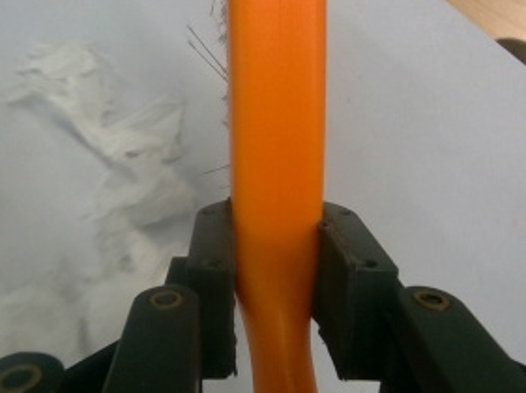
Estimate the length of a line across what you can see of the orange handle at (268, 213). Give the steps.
Real size ≈ 2.0 cm
Opposite edges: (234, 213), (321, 213)
Size in pixels = 321 − 234 = 87 px
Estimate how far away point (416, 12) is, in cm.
24.8
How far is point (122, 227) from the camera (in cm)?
20.1
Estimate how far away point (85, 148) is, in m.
0.212
